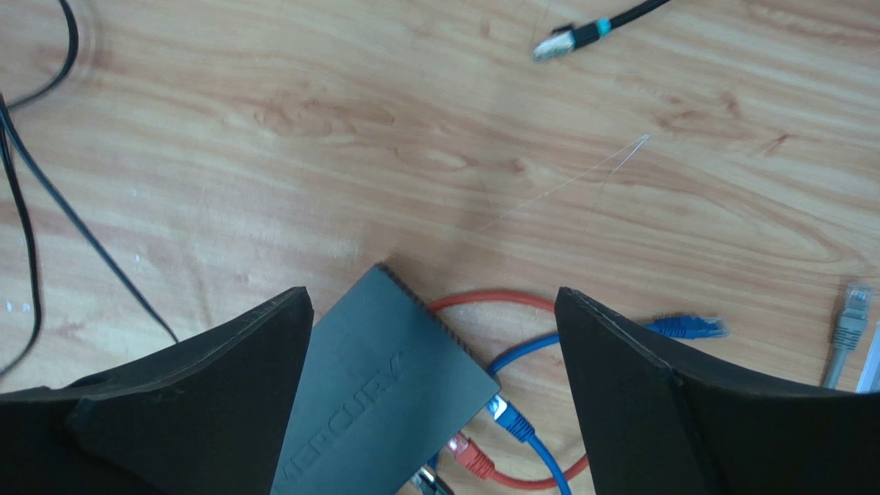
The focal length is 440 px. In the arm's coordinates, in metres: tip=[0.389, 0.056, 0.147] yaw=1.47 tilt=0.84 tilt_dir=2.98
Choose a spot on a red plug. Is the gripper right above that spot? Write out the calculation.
Red plug: pixel (471, 454)
Spot straight below the gripper: (421, 265)
Gap right in the picture ≈ 0.027 m
Gap up in the picture ≈ -0.108 m
Picture right, in the arm's axes = (cos(yaw), sin(yaw)) = (cos(1.47), sin(1.47)) = (0.101, 0.995)
Picture up, in the arm's axes = (-sin(yaw), cos(yaw)) = (-0.995, 0.101)
Move = gap right · picture right + gap up · picture up = 0.027 · (0.101, 0.995) + (-0.108) · (-0.995, 0.101) = (0.110, 0.016) m
New position = tip + move = (0.389, 0.056) + (0.110, 0.016) = (0.499, 0.072) m
Length of the move = √(0.110² + 0.016²) = 0.111 m
Lined up (within 0.02 m)? 0.111 ≥ 0.02, so no
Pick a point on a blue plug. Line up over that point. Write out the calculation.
Blue plug: pixel (509, 417)
Spot straight below the gripper: (421, 265)
Gap right in the picture ≈ 0.049 m
Gap up in the picture ≈ -0.086 m
Picture right, in the arm's axes = (cos(yaw), sin(yaw)) = (cos(1.47), sin(1.47)) = (0.101, 0.995)
Picture up, in the arm's axes = (-sin(yaw), cos(yaw)) = (-0.995, 0.101)
Move = gap right · picture right + gap up · picture up = 0.049 · (0.101, 0.995) + (-0.086) · (-0.995, 0.101) = (0.091, 0.040) m
New position = tip + move = (0.389, 0.056) + (0.091, 0.040) = (0.480, 0.096) m
Length of the move = √(0.091² + 0.040²) = 0.099 m
Lined up before moving (within 0.02 m)? 0.099 ≥ 0.02, so no
